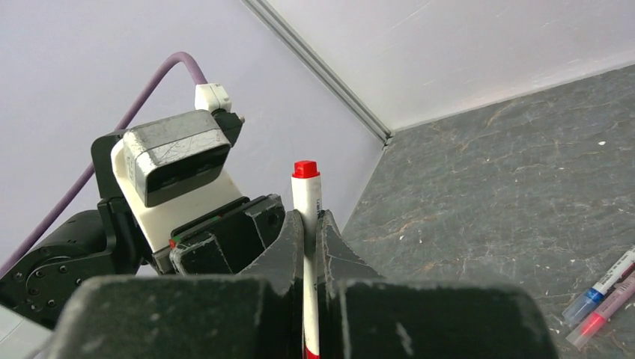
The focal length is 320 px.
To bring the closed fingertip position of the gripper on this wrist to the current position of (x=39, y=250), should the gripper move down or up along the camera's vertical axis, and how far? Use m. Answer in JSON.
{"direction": "down", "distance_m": 0.030}

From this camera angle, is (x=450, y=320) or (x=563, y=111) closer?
(x=450, y=320)

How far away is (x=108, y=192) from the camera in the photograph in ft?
0.737

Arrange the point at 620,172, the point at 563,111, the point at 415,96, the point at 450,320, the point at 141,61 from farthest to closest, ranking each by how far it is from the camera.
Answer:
the point at 415,96, the point at 141,61, the point at 563,111, the point at 620,172, the point at 450,320

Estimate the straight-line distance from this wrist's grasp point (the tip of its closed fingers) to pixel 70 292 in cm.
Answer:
18.8

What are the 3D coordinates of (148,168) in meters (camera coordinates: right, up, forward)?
(-0.072, 0.005, 0.140)

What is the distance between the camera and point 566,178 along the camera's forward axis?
0.438 metres

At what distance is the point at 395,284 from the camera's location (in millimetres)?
34

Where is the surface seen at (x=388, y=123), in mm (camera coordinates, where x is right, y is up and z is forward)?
(205, 163, 914)

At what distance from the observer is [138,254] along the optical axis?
0.798 feet

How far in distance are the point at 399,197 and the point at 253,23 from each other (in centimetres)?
53.3

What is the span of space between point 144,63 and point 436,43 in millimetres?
584

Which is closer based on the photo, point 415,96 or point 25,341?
point 25,341

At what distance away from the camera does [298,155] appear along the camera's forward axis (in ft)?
2.656

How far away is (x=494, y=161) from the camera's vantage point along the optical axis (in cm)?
55.3

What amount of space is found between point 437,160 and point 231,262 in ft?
1.911

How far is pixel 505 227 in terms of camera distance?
1.508ft

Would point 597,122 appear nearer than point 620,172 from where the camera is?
No

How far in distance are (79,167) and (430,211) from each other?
0.638m

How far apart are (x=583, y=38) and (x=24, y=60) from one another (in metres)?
0.914

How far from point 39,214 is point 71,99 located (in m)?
0.207

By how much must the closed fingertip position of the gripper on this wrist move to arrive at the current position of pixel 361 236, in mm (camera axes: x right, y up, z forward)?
(100, -105, 553)

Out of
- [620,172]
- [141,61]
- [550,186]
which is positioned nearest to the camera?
[620,172]

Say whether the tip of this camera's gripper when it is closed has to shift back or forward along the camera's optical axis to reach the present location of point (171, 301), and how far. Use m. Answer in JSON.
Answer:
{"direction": "back", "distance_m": 0.116}

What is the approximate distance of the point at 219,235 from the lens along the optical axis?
176 millimetres

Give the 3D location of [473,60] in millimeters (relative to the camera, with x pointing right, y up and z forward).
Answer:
(310, 236, 631)

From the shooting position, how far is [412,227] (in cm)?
60.0
